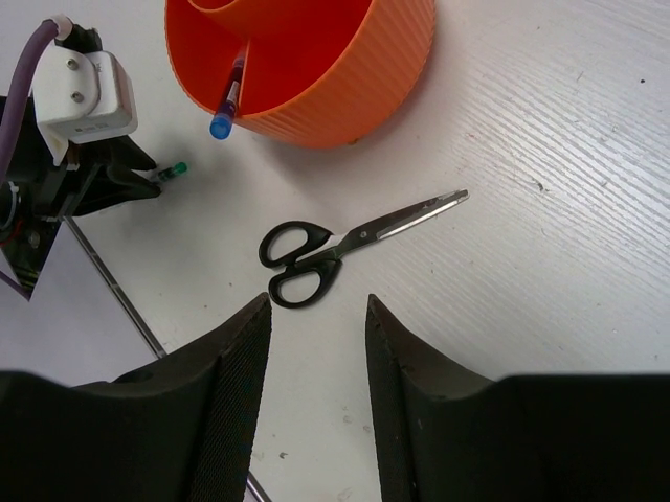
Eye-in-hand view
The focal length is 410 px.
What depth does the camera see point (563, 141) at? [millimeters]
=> 223 mm.
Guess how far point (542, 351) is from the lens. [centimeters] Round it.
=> 23 cm.
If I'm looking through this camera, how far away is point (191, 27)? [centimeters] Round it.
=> 25 cm.
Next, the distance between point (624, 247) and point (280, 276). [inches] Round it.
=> 9 in.
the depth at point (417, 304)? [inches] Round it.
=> 10 in.
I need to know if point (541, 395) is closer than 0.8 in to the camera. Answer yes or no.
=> No.
